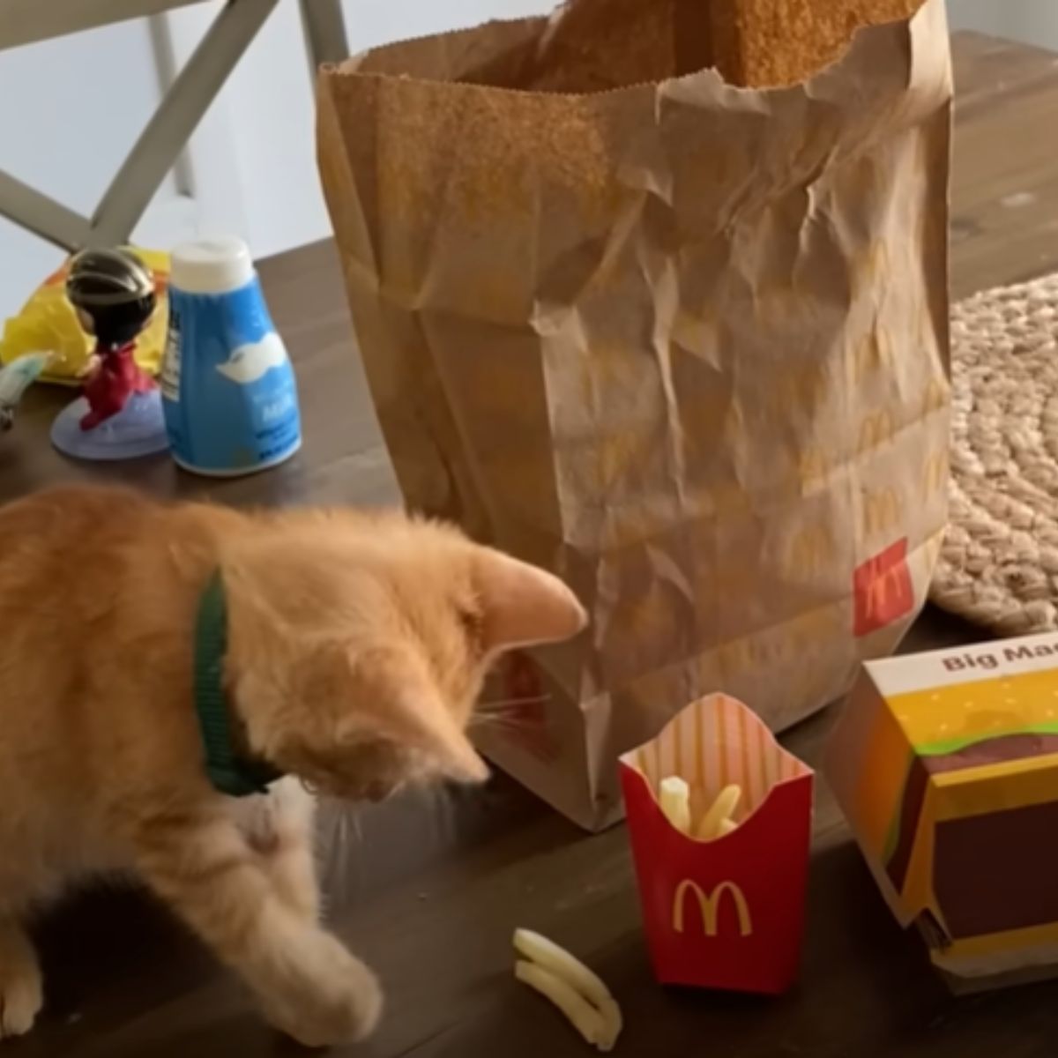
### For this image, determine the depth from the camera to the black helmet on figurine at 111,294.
134.8 centimeters

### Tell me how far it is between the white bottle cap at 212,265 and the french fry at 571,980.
47.2 centimeters

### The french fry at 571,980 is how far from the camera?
102.3 centimeters

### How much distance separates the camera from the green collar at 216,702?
99.4 centimeters

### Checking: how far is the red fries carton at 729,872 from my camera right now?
99.2 centimeters

